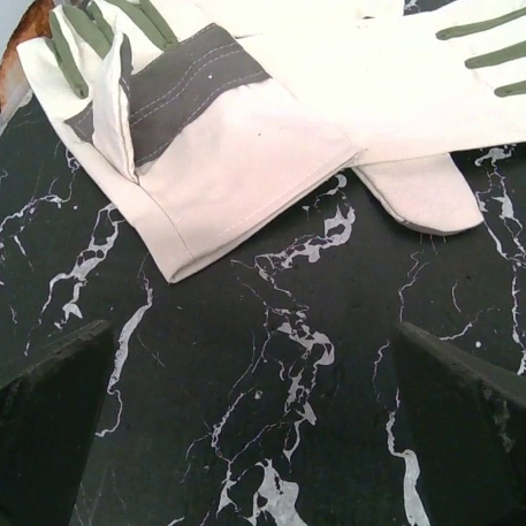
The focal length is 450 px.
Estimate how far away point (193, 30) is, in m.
0.324
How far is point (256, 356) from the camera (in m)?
0.219
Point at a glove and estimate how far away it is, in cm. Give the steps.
Location: (195, 140)
Opposite edges: (87, 172), (247, 52)
Span in pixels = sqrt((247 - 87)^2 + (172 - 52)^2) = 200 px
Actual span: about 13.2 cm
Distance from the camera = focal length * actual span / span in pixels = 450 * 13.2 / 200 = 29.7 cm
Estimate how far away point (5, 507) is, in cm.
8.7
